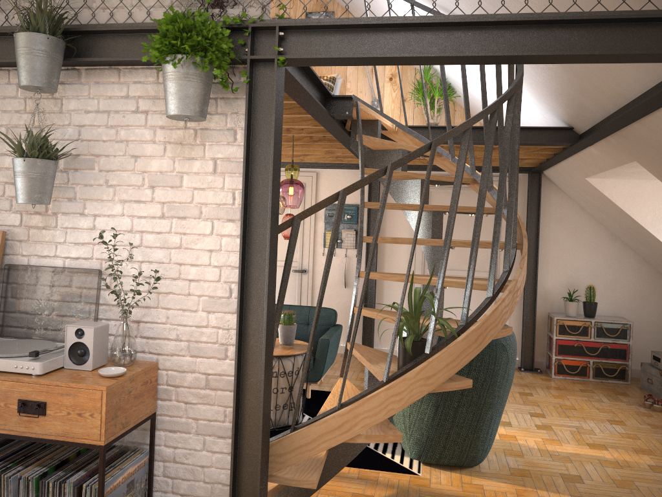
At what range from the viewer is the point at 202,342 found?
266 cm

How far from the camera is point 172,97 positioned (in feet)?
7.92

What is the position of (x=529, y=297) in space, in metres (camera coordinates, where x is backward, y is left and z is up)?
(-6.84, -2.37, -0.87)

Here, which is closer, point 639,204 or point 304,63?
point 304,63

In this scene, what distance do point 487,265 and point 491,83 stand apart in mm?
2531

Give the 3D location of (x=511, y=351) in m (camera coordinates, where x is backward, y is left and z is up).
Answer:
(-3.89, -1.23, -0.87)

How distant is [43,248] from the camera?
281 centimetres

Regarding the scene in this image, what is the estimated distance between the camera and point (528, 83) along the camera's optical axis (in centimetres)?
452

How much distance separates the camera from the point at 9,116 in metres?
2.85

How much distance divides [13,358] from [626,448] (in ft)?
14.1

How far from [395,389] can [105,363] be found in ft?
4.34

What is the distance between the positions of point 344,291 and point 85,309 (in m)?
4.80

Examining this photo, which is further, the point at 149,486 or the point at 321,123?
the point at 321,123

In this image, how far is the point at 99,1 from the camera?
2.77 metres

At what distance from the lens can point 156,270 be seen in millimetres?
2585

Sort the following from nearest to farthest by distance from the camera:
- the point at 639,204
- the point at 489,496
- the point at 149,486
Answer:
the point at 149,486 < the point at 489,496 < the point at 639,204

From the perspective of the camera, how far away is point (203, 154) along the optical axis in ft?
8.75

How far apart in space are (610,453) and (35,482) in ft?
12.9

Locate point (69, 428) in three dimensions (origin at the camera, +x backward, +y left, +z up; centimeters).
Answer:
(-227, 104, -81)

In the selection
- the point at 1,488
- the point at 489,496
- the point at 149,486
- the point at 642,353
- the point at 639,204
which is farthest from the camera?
the point at 642,353

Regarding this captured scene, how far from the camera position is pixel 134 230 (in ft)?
8.94

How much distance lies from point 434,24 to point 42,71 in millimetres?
1735

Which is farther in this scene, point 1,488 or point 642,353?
point 642,353
